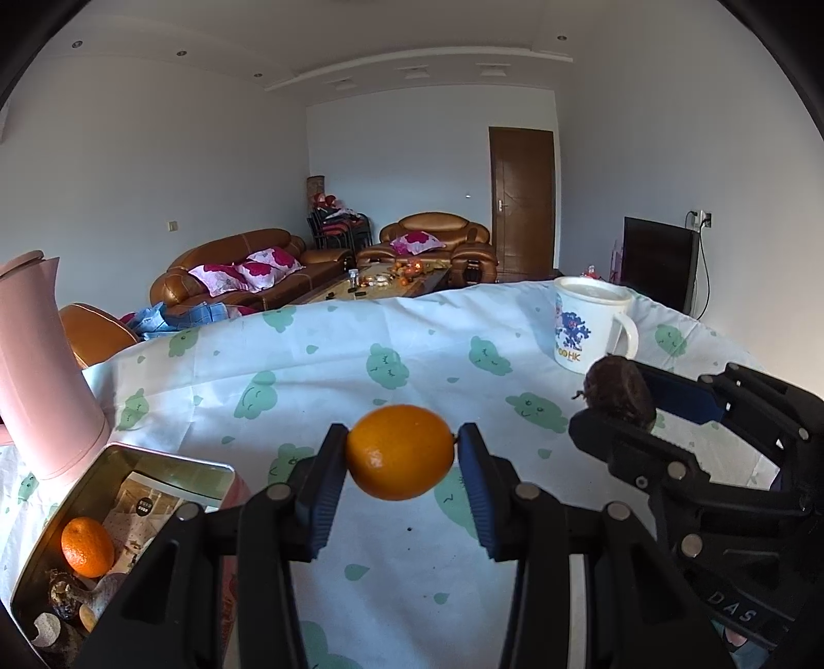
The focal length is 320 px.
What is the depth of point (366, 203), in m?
4.04
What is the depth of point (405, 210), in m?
3.99
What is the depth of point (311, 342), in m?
0.35
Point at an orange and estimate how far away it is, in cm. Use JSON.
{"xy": [401, 446], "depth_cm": 10.0}
